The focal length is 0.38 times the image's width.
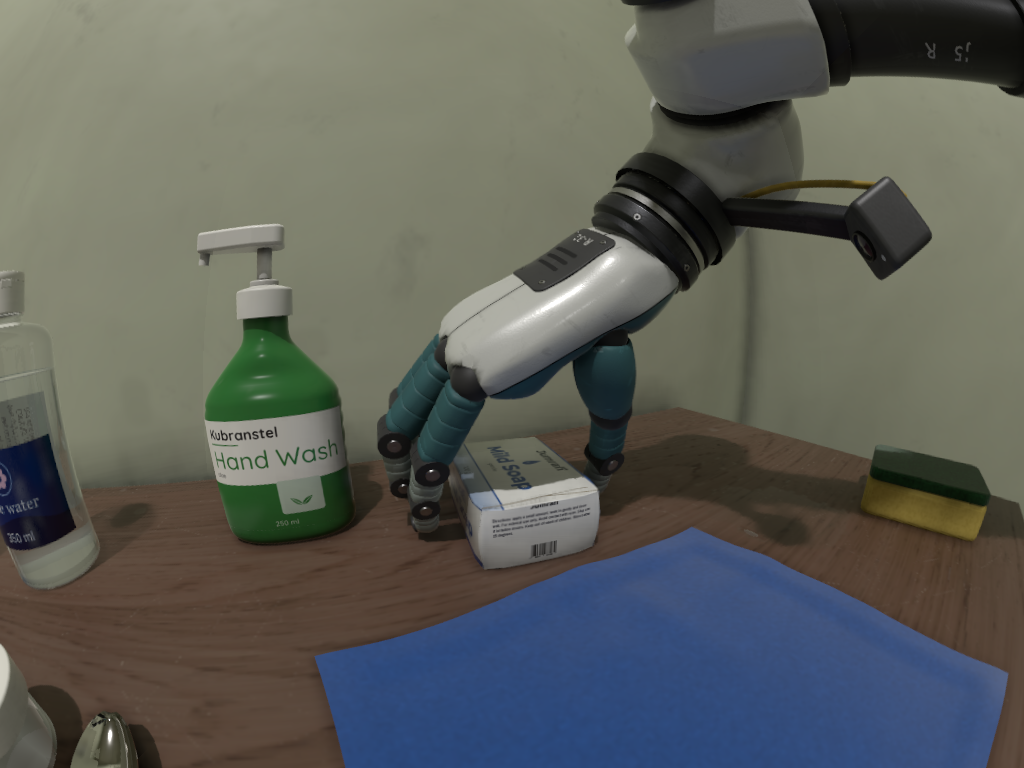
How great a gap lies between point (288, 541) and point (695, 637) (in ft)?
0.640

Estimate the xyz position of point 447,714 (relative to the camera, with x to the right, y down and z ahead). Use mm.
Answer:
(-19, 97, 86)

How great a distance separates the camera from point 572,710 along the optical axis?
0.087 metres

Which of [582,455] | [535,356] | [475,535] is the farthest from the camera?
[582,455]

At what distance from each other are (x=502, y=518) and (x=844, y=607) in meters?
0.157

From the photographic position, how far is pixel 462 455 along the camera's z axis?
8.81 inches

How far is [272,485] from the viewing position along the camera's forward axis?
16.6 cm

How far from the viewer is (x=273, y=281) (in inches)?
6.65

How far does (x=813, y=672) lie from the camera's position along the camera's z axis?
0.079m

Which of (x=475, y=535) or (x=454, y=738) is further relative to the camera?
(x=475, y=535)

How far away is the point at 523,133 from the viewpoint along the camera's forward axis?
0.326m

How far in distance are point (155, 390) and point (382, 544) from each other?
0.226 meters

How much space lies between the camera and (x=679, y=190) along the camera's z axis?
13.6 cm

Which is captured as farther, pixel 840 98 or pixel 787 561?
pixel 840 98

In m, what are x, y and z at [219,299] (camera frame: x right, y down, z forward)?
(-0.220, -0.064, 0.235)

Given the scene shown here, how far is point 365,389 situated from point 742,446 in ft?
1.093

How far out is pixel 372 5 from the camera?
22.9 centimetres

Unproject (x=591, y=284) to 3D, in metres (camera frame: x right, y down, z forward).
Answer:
(0.030, -0.038, 0.145)

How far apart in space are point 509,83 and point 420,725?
0.455 m

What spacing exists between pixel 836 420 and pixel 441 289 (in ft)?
1.799

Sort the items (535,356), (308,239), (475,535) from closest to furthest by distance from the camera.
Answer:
(535,356), (475,535), (308,239)

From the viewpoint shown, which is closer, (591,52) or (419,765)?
(419,765)

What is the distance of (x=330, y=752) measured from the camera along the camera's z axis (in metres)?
0.068
